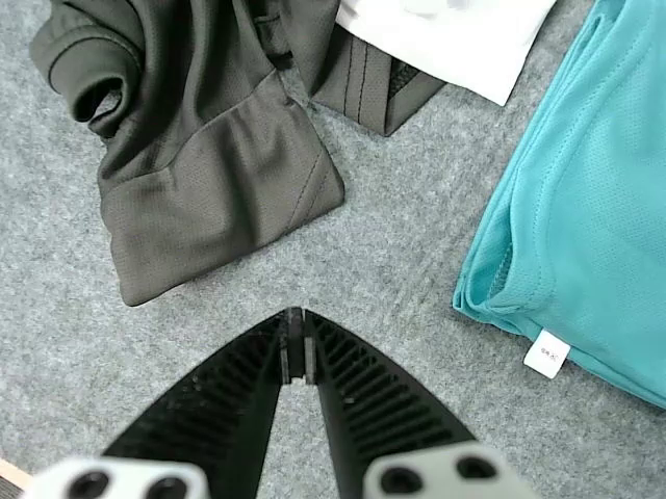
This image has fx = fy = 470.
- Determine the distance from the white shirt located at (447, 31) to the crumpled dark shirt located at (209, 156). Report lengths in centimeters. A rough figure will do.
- around 10 centimeters
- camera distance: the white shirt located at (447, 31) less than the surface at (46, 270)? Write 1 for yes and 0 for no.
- 1
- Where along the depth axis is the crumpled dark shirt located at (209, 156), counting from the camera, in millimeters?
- around 182 millimeters
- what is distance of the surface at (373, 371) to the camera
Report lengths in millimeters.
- around 106 millimeters
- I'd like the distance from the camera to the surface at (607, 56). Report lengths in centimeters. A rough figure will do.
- around 17 centimeters
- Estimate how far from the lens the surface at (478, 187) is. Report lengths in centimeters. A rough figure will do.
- around 20 centimeters
